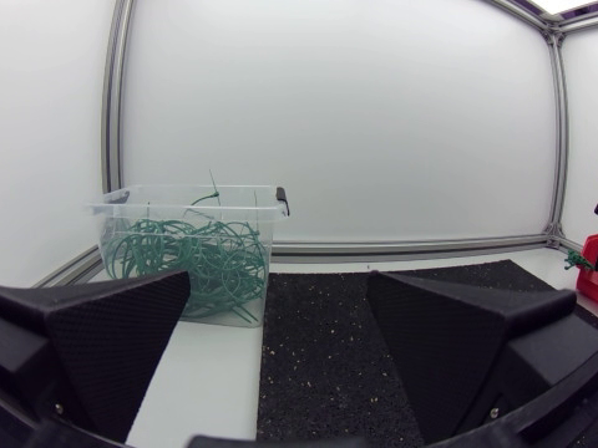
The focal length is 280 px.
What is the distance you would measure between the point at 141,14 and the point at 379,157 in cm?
68.1

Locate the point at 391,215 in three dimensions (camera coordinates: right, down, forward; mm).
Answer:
(225, -17, 659)

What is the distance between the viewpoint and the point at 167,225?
0.312 meters

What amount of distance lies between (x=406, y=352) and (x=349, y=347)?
0.897 feet

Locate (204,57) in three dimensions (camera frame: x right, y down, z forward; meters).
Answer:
(-0.203, -0.364, 0.518)

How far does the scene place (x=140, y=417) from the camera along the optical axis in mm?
193

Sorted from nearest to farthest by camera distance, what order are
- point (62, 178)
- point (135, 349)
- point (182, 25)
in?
point (135, 349) → point (62, 178) → point (182, 25)

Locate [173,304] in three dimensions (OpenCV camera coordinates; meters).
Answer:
(-0.043, 0.029, 0.090)

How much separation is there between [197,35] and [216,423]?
2.275ft

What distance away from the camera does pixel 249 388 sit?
260mm

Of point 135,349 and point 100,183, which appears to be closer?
point 135,349

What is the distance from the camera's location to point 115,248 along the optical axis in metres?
0.327

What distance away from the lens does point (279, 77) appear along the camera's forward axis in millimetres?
548

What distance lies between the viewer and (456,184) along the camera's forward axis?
654 millimetres

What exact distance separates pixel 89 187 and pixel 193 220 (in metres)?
0.376

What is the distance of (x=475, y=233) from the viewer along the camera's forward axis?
2.290 ft

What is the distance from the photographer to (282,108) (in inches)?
22.39

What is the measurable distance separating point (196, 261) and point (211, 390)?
157 millimetres

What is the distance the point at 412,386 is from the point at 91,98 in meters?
0.673

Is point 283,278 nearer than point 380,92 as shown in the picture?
Yes

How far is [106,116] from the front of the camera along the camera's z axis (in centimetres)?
48.8

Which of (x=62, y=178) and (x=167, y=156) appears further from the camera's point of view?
(x=167, y=156)

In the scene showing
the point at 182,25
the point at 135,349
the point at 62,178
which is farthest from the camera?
the point at 182,25
